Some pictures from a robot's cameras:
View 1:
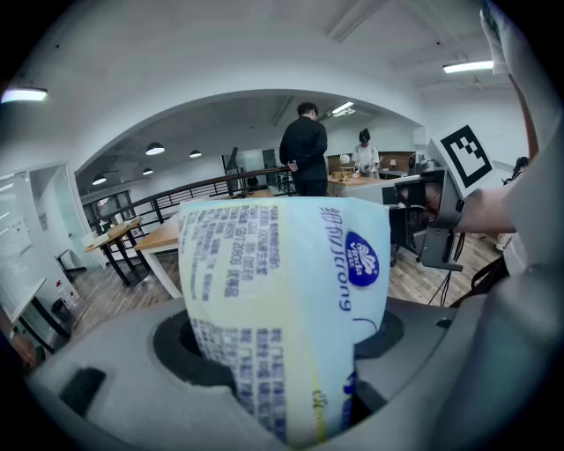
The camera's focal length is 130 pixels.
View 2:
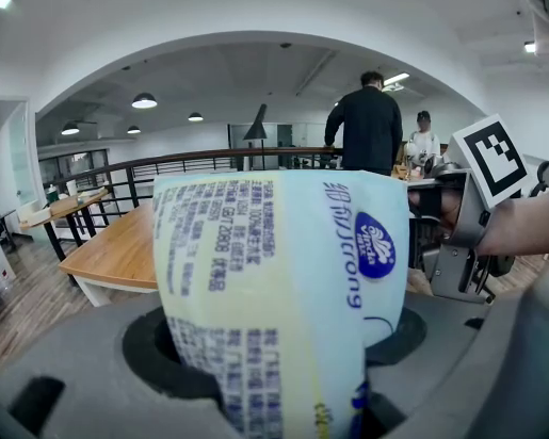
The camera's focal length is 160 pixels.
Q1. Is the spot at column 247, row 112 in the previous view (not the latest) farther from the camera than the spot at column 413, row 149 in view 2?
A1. Yep.

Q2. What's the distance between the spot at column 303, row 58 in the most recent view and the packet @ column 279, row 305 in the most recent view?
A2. 5.10 m.

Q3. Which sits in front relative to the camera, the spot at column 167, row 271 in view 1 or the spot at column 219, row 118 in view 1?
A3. The spot at column 167, row 271 in view 1.

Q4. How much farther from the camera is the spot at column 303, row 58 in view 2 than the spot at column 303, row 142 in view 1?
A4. 1.72 m.

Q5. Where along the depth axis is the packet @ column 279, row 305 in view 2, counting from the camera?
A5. 0.05 m.

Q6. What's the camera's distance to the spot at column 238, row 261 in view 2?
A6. 0.06 m.

